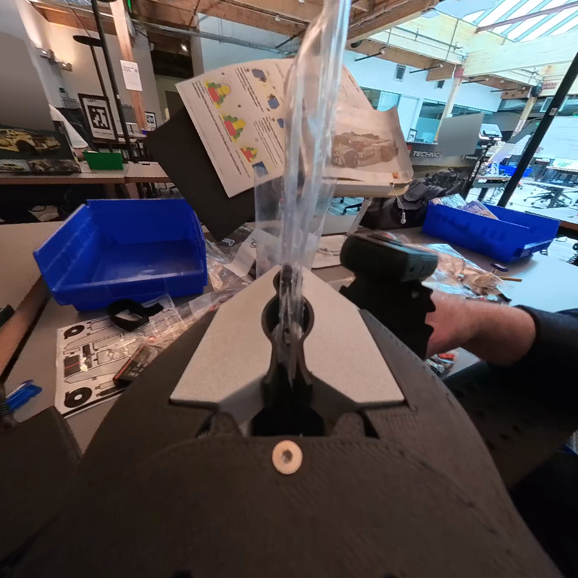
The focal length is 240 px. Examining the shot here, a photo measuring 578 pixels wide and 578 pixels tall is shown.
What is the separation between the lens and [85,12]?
14.986 feet

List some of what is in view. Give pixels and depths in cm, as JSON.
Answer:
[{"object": "grey table", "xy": [531, 290], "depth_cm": 54.5}]

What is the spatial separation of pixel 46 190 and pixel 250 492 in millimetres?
2178

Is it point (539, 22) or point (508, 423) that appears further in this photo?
point (539, 22)

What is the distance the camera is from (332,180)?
9.5 centimetres

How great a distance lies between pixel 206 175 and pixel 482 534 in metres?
0.556

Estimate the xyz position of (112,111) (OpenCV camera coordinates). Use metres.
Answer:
(-1.422, -1.430, 1.954)

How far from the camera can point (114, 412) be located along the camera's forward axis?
0.199 feet

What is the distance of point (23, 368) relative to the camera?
285mm

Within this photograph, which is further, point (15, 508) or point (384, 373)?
point (15, 508)

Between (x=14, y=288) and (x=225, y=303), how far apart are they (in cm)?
46.2

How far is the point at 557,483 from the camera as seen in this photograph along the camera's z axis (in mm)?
356

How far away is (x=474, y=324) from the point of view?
0.235 m

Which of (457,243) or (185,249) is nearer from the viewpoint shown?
(185,249)

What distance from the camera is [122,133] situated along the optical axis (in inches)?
89.43

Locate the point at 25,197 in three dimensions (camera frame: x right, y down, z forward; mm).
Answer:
(-1650, -571, 1520)

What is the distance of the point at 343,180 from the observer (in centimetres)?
51.4

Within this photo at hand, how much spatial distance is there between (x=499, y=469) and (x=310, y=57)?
1.073ft
